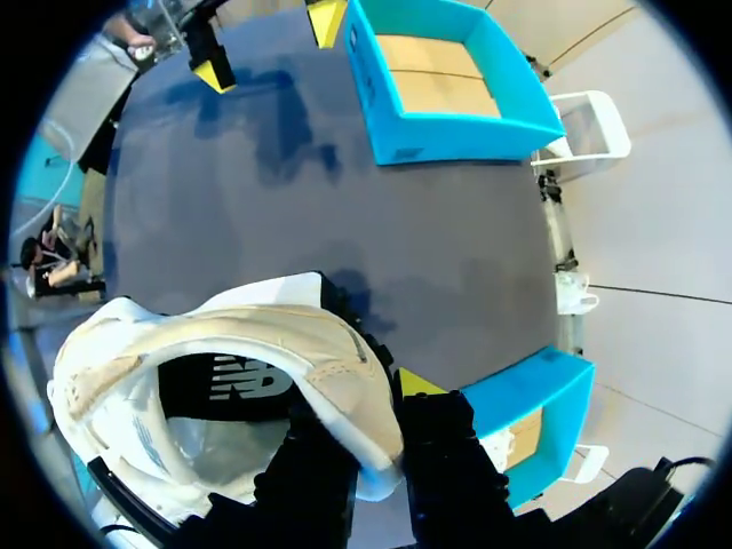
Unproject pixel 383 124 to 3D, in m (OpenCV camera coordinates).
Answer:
(0.002, -0.202, 0.263)

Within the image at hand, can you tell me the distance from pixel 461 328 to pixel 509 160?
34.2 cm

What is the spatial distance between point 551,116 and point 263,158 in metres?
0.485

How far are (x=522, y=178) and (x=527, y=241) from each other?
0.427ft

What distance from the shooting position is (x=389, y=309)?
0.365 m

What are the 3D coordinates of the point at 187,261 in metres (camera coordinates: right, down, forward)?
(-0.324, -0.033, 0.302)

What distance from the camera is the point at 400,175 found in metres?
0.355

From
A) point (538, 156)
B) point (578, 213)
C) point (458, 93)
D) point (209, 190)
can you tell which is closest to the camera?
point (209, 190)

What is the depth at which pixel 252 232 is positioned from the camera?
0.322 m

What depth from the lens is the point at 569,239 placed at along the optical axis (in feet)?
4.251

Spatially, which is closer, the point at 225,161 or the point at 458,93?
the point at 225,161

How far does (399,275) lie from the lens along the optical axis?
0.365 metres

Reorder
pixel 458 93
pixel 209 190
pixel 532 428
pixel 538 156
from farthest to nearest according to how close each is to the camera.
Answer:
pixel 538 156, pixel 532 428, pixel 458 93, pixel 209 190

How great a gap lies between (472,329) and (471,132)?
0.315 metres

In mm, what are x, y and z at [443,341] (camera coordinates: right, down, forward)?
(101, 100, 385)

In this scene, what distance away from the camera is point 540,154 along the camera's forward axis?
3.168 feet

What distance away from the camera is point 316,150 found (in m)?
0.330

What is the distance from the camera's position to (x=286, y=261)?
33.4cm

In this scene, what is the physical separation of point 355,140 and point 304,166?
0.091 m

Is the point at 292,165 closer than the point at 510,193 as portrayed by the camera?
Yes

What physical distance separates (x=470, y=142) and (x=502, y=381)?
408 millimetres

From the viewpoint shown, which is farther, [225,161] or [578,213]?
[578,213]

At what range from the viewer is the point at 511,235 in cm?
39.7
